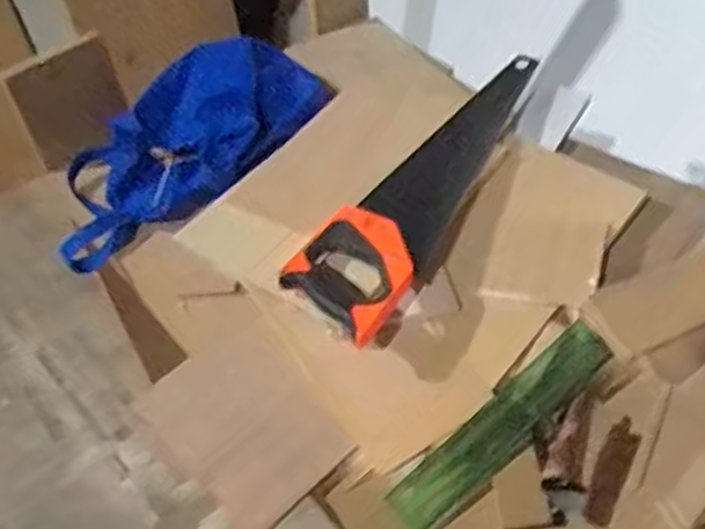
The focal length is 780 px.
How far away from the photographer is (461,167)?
2.738 feet

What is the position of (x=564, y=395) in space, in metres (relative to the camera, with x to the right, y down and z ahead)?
(0.192, 0.118, 0.696)

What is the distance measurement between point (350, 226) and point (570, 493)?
31.2 cm

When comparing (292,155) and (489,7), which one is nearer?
(292,155)

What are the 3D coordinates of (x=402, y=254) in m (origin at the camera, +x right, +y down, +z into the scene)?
(0.048, -0.010, 0.744)

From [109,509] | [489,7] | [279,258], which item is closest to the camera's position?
[279,258]

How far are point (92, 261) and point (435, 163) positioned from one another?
394 mm

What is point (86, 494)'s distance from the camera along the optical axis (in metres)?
1.49

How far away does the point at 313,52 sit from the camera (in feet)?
3.29

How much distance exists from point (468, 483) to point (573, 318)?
0.18 meters

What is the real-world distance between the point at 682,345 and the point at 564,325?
115 mm

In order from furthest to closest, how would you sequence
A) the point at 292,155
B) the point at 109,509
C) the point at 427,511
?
1. the point at 109,509
2. the point at 292,155
3. the point at 427,511

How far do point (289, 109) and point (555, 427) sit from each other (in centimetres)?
45.1

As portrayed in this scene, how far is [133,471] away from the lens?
1.50m

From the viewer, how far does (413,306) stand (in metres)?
0.74

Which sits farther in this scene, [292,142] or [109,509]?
[109,509]

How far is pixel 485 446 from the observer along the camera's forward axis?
0.68 metres

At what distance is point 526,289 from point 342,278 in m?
0.18

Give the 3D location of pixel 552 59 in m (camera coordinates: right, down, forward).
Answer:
(0.314, -0.321, 1.221)

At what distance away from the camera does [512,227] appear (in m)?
0.80

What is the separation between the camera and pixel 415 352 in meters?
0.72

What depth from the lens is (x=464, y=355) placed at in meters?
0.72
